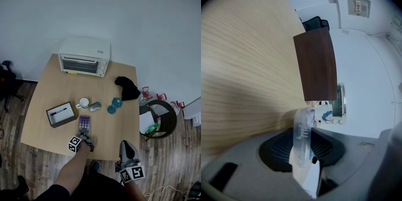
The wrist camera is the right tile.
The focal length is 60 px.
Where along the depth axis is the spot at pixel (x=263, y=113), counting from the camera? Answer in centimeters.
6.8 centimeters
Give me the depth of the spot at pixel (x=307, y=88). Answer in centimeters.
18.2 centimeters
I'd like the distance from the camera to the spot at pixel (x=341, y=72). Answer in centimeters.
74.7 centimeters
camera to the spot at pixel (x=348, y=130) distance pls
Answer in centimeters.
66.2 centimeters
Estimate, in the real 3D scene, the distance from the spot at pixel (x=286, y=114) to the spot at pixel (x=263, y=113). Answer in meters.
0.051 meters
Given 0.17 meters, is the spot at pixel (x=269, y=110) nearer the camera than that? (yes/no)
yes
